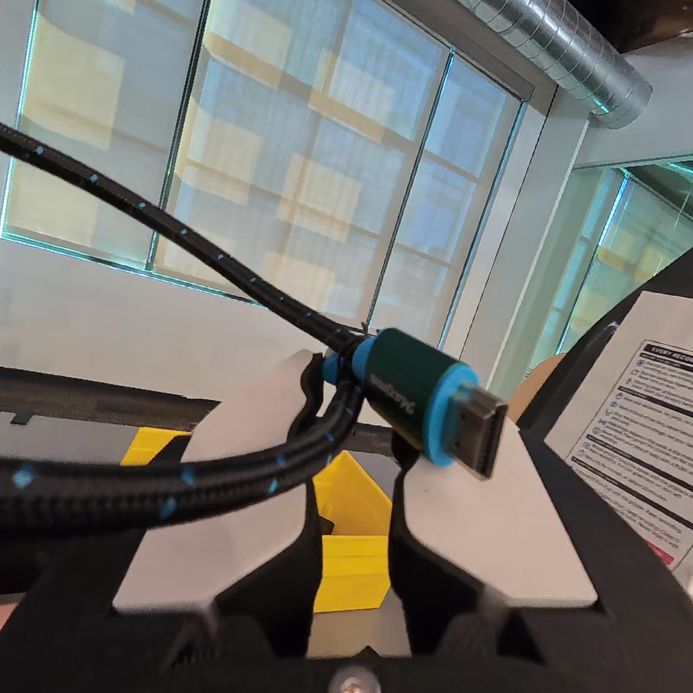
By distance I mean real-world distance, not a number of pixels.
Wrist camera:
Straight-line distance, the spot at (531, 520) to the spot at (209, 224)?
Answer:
About 3.04 metres apart.
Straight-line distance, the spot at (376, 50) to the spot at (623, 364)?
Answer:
About 3.24 metres apart.
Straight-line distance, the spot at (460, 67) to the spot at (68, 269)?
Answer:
About 2.89 metres apart.
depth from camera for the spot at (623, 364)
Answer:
Approximately 0.44 metres.
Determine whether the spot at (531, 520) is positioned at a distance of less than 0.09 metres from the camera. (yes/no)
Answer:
Yes.
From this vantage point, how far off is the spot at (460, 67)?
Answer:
3.32 metres, roughly.
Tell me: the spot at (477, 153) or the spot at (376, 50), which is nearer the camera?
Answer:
The spot at (376, 50), I think.
